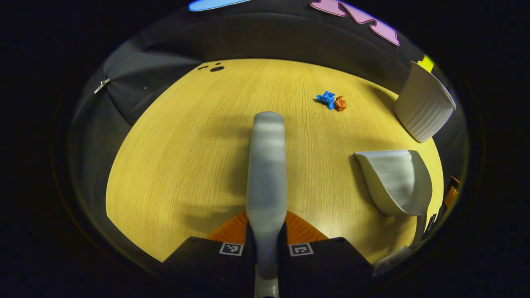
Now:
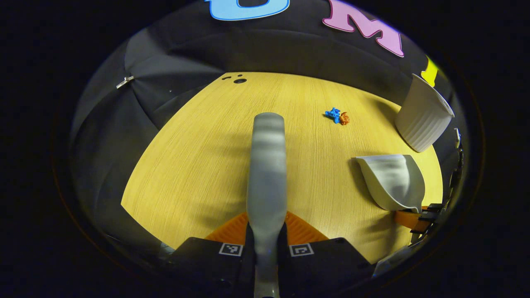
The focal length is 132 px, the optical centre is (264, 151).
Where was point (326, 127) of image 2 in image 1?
[318, 114]
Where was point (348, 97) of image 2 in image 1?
[341, 82]
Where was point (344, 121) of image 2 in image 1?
[340, 107]
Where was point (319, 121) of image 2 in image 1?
[309, 107]
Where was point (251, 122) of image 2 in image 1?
[225, 113]
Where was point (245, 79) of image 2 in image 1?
[223, 67]
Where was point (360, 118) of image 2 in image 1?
[358, 103]
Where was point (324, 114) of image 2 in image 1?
[315, 99]
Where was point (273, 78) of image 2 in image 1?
[254, 64]
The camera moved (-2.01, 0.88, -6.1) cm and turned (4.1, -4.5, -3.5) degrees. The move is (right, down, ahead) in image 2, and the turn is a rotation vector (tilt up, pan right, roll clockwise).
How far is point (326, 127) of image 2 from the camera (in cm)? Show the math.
Same point in image 1: (318, 114)
Lens distortion: too large to triangulate
Depth ≈ 29.6 cm
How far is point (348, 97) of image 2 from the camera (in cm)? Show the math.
Same point in image 1: (341, 82)
Lens distortion: too large to triangulate
Depth ≈ 39.7 cm
